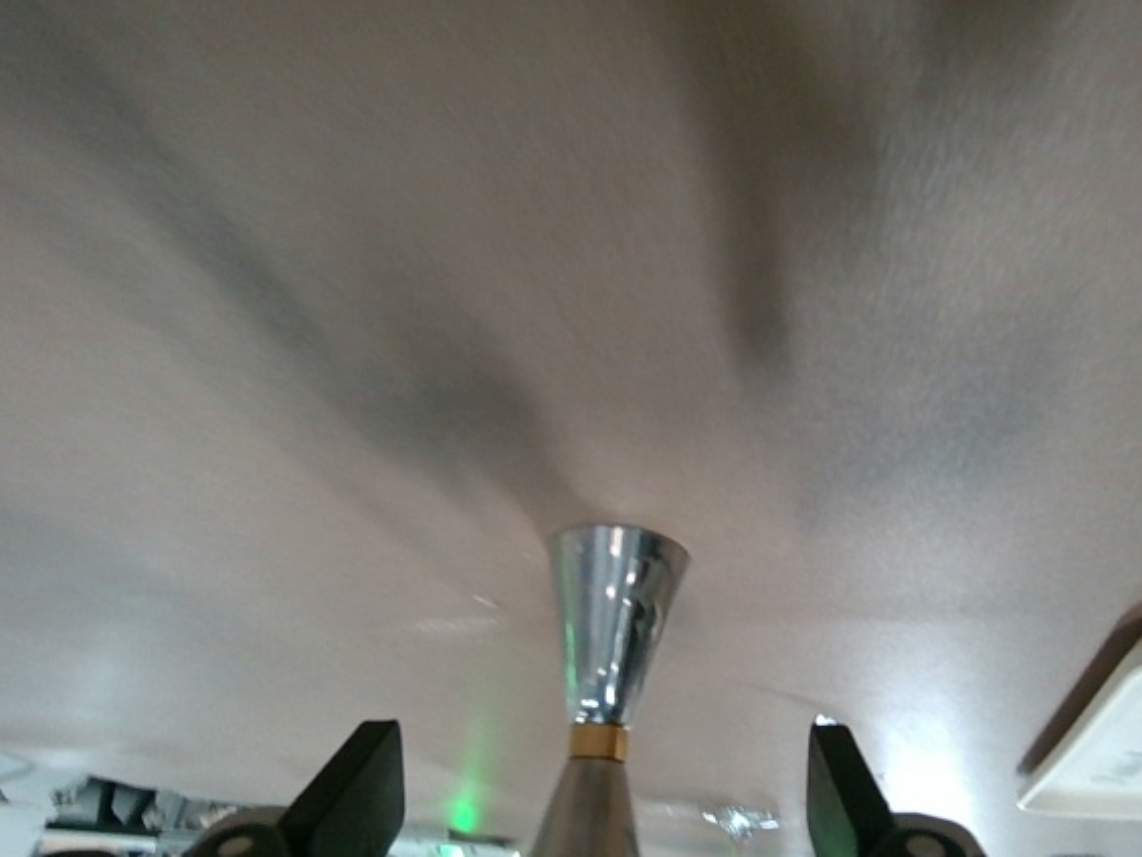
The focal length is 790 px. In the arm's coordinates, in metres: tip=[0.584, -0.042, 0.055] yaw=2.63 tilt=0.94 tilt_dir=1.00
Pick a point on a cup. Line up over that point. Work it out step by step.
Cup: pixel (609, 657)
Where the gripper would land: (628, 514)
Offset right in the picture: about -0.003 m
Offset up in the picture: about -0.025 m
Picture right, in the arm's axes = (cos(yaw), sin(yaw)) = (cos(2.63), sin(2.63)) = (-0.872, 0.490)
Picture up, in the arm's axes = (-sin(yaw), cos(yaw)) = (-0.490, -0.872)
Move = offset right * picture right + offset up * picture up = -0.003 * (-0.872, 0.490) + (-0.025) * (-0.490, -0.872) = (0.015, 0.020) m
New position = tip + move = (0.584, -0.042) + (0.015, 0.020) = (0.599, -0.022) m
Length of the move = sqrt(0.015^2 + 0.020^2) = 0.025 m
Already lined up (within 0.02 m)? 0.025 >= 0.02, so no
